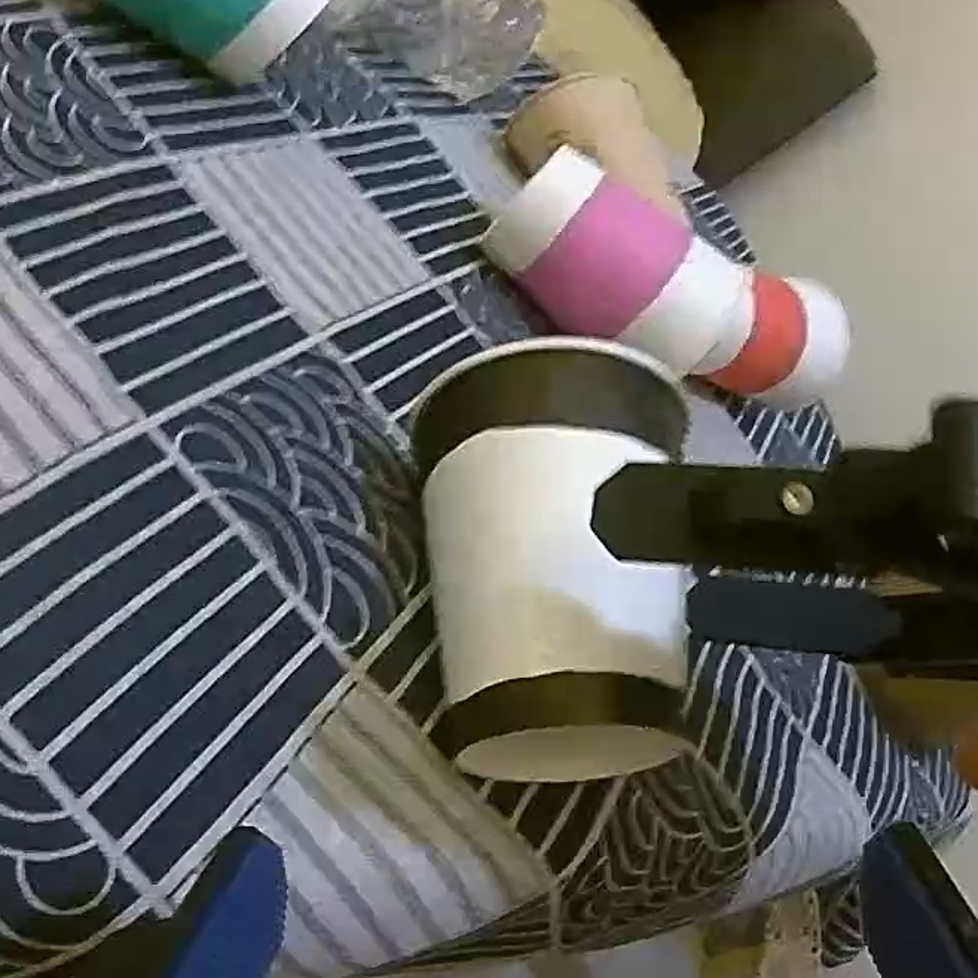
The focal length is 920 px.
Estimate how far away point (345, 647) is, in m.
0.208
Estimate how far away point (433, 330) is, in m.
0.296
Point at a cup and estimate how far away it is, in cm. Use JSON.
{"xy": [561, 636], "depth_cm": 19.6}
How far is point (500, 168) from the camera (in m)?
0.397
